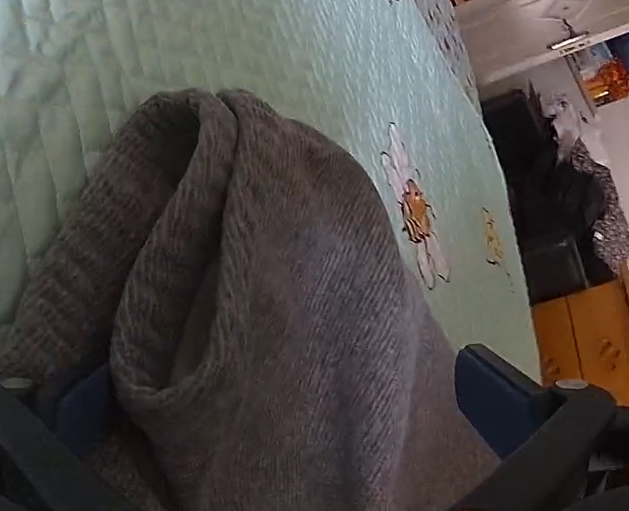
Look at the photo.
Along the viewing direction, how far away is the surface at (541,278)?

about 147.3 centimetres

How far apart are the surface at (616,243) and the surface at (541,278) in real space, point to point?

about 44.1 centimetres

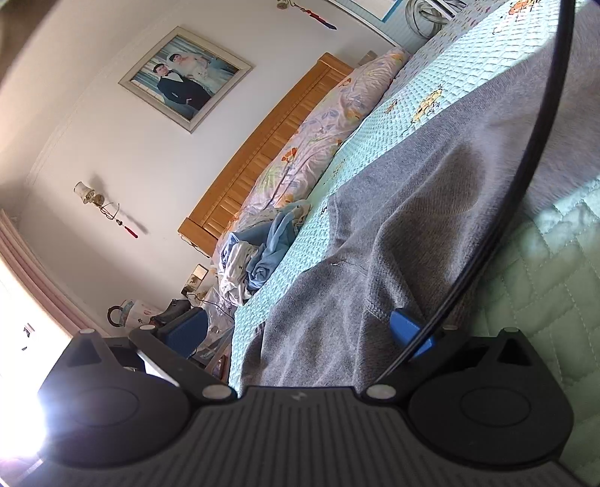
Along the viewing direction, how far away is the surface at (179,134)?

about 176.3 centimetres

How far apart are the surface at (105,245) and the surface at (426,108) in real space, point to point?

about 208.2 centimetres

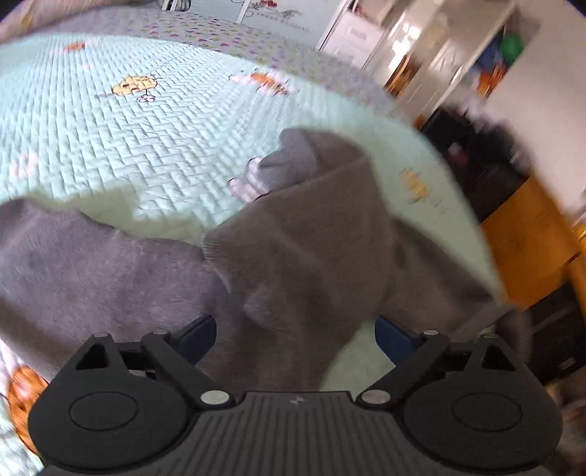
Along the viewing direction, how far away is the surface at (448,60)?

about 179.8 centimetres

How far apart are the surface at (320,362) and the surface at (158,51) in real space, point to point?

about 72.3 centimetres

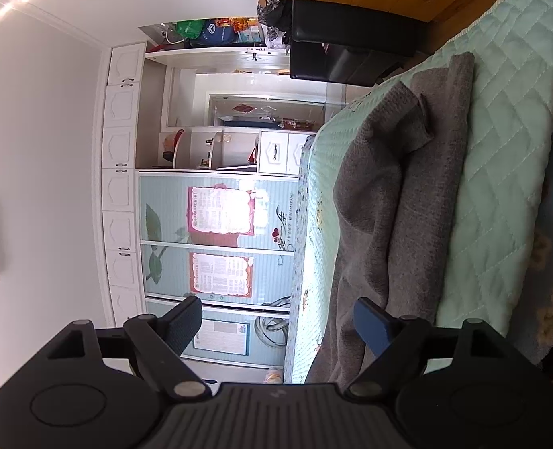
Along the viewing direction, how far away is the surface at (449,256)?

about 14.8 centimetres

How far apart are the surface at (100,63) and the surface at (449,256) in real space, point to point?

about 341.3 centimetres

